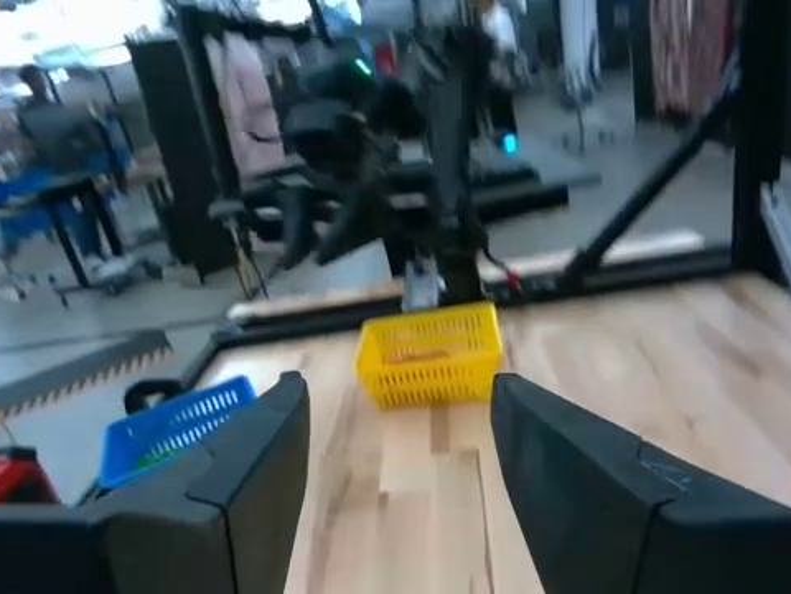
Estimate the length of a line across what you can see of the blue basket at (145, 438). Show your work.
Physical span ≈ 15.7 cm
Opposite edges: (103, 461), (251, 387)
Apparent span = √((251 − 103)² + (461 − 387)²) = 165 px
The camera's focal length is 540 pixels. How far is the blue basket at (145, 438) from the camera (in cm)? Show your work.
Depth = focal length × physical span ÷ apparent span = 540 × 15.7 ÷ 165 = 51.4 cm
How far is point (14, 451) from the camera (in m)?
1.606
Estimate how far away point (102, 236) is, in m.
4.838
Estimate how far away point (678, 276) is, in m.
0.672
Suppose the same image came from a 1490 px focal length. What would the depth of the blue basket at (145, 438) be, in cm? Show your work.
Depth = focal length × physical span ÷ apparent span = 1490 × 15.7 ÷ 165 = 141.8 cm
